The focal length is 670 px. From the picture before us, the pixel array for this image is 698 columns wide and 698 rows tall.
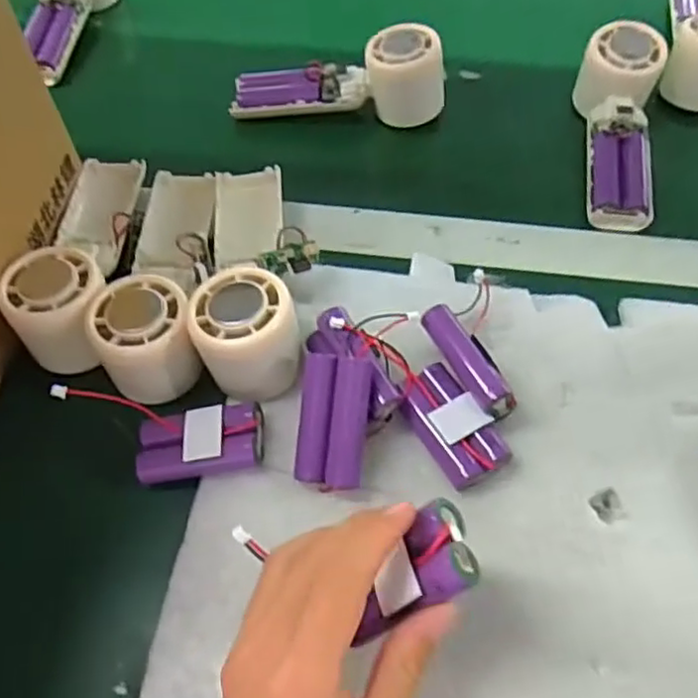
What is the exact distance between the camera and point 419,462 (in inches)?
14.06

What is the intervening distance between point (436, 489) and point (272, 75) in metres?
0.352

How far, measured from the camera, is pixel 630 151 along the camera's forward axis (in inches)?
18.69

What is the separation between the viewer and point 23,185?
389 mm

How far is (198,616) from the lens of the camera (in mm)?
321

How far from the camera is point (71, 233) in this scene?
0.439 metres

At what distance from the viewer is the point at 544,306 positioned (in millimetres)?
413

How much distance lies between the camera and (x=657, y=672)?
0.301 m

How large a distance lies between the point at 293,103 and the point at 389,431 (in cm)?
28.9

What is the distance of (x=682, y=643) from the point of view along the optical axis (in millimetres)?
307

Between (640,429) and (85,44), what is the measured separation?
559mm

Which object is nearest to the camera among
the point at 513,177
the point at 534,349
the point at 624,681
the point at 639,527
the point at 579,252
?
the point at 624,681

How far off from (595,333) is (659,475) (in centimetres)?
9.1

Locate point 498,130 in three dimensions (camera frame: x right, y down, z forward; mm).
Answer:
(126, -185, 568)

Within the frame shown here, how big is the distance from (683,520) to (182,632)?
0.255m

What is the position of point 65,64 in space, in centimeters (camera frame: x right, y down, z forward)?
(-23.9, -24.0, 56.6)

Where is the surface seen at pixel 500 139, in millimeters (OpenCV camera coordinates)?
(129, -178, 569)

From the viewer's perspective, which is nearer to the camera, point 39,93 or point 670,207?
point 39,93

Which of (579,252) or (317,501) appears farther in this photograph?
(579,252)

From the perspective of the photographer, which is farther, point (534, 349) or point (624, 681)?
point (534, 349)

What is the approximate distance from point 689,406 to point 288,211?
0.278m

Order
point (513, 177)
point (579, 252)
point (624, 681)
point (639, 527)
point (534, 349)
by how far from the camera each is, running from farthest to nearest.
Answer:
point (513, 177), point (579, 252), point (534, 349), point (639, 527), point (624, 681)

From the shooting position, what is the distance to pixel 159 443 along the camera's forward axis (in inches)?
14.21
